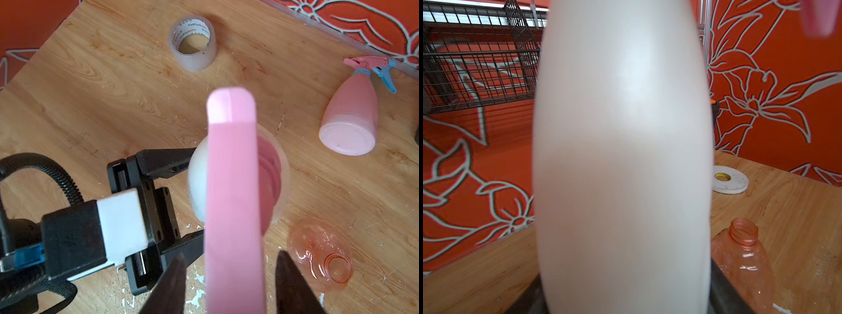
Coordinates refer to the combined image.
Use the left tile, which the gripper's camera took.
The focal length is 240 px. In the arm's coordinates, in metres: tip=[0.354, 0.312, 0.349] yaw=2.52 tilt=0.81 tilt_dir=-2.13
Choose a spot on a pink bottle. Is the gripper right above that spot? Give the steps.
Pink bottle: at (349, 112)
Spot straight below the gripper: (233, 265)
Offset right in the picture ≈ 0.158 m
Offset up in the picture ≈ 0.161 m
Picture right, in the arm's axes = (cos(yaw), sin(yaw)) = (cos(2.52), sin(2.52)) = (-0.813, 0.582)
Picture up, in the arm's axes = (-sin(yaw), cos(yaw)) = (-0.582, -0.813)
Move = offset right × picture right + offset up × picture up = 0.158 × (-0.813, 0.582) + 0.161 × (-0.582, -0.813) = (-0.222, -0.039) m
Goal = tip + move = (0.354, 0.312) + (-0.222, -0.039) = (0.132, 0.273) m
Length of the move = √((-0.222)² + (-0.039)²) = 0.225 m
Lined up (within 0.02 m)? 0.225 ≥ 0.02, so no
